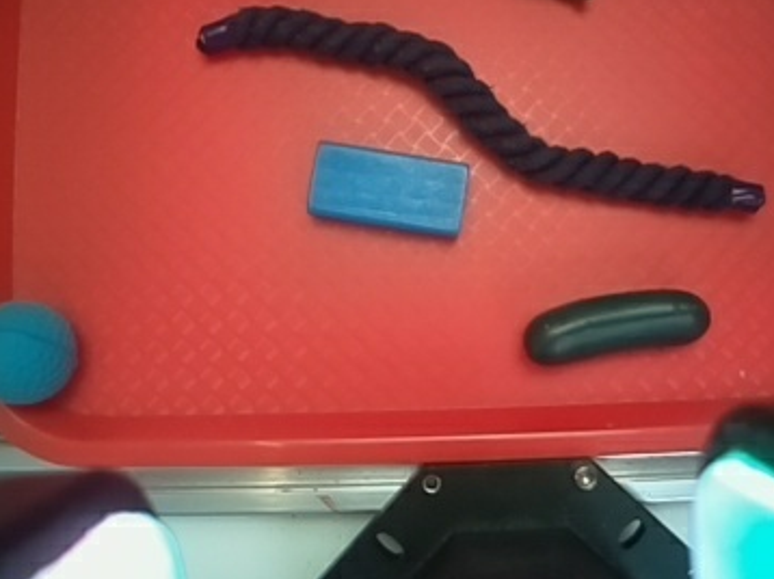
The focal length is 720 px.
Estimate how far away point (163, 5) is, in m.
0.31
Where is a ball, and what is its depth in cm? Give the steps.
Location: (20, 357)
Endpoints: (22, 303), (22, 405)
Apparent size = 405 − 303 = 102 px
Actual size ≈ 3.9 cm
Depth = focal length × actual size / apparent size = 720 × 3.9 / 102 = 27.5 cm
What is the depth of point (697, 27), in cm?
30.6
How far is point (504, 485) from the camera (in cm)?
27.0
